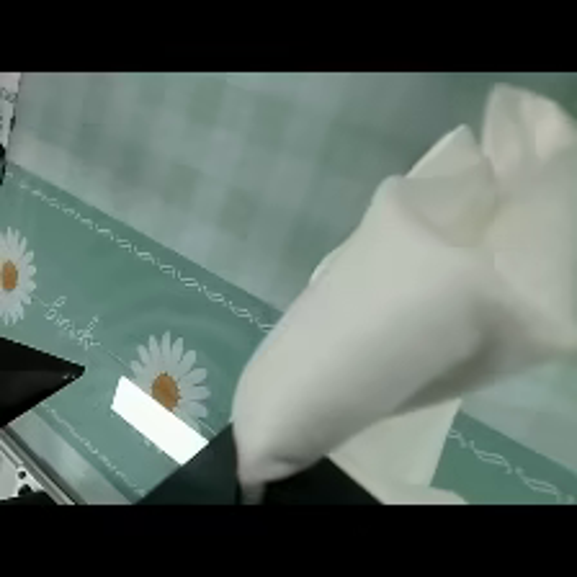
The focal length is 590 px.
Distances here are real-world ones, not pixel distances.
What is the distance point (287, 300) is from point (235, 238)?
0.077 metres

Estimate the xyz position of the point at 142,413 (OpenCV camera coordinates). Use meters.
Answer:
(-0.113, 0.098, 0.619)

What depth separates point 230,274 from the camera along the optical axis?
20.90 inches

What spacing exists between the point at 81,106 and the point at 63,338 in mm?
264

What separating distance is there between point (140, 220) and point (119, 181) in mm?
52

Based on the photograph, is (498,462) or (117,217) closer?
(498,462)

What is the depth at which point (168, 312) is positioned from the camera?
58.4cm

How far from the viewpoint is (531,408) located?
38.2 centimetres

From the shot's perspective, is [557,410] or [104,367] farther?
[104,367]

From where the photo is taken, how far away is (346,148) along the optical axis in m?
0.449

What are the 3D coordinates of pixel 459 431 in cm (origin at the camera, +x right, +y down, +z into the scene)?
(14.5, 7.7, 41.1)

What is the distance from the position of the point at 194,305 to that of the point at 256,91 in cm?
19.9

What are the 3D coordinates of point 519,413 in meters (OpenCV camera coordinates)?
(0.175, 0.061, 0.387)

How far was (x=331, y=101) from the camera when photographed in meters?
0.453

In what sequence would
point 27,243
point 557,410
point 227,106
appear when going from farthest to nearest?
point 27,243 → point 227,106 → point 557,410

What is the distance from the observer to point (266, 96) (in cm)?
49.1

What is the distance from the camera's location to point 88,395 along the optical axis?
67.6cm

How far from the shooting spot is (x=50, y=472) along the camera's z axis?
2.410ft

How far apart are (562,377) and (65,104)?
571mm

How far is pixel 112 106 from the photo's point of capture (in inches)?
24.18

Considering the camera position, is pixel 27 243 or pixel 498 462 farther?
pixel 27 243

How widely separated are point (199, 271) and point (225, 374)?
0.327 ft

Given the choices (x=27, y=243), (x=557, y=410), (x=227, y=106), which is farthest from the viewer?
(x=27, y=243)
